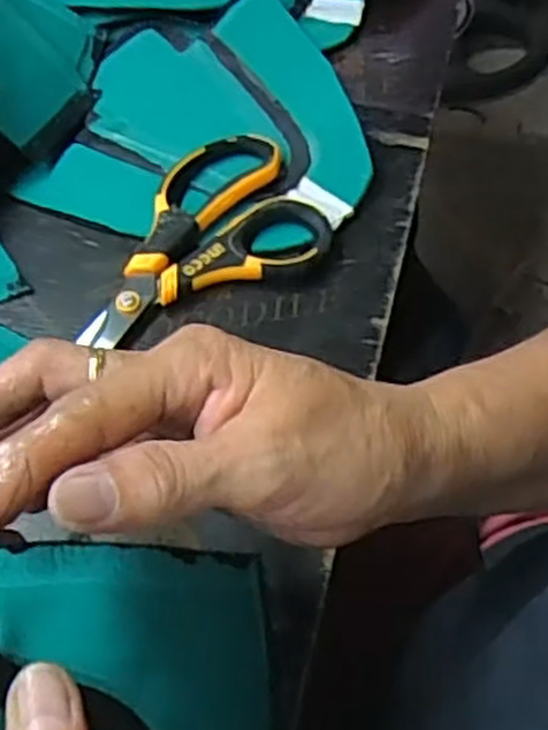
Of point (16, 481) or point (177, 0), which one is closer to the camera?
point (16, 481)

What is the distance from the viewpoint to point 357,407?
0.846 feet

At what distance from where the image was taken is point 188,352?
0.254m

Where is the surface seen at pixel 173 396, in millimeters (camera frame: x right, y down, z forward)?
(-29, 9, 249)

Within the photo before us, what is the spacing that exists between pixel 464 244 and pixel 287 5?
88.4 cm

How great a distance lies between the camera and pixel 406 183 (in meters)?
0.470

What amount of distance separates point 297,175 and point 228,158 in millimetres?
38

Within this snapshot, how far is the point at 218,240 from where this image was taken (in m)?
0.430

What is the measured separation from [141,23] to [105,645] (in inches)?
16.00

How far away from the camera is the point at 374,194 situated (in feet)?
1.524

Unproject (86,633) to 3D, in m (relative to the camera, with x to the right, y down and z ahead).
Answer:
(-0.050, 0.071, 0.228)

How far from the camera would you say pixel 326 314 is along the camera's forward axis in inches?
16.60

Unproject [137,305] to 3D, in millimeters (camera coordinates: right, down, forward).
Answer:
(-65, -28, 408)

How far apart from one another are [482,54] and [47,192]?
54.89 inches

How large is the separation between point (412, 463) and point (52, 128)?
30.4 centimetres

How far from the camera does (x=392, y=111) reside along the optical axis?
50.3 centimetres

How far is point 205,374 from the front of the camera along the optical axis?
0.251 m

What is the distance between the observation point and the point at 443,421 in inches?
10.95

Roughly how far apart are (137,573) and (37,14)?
364mm
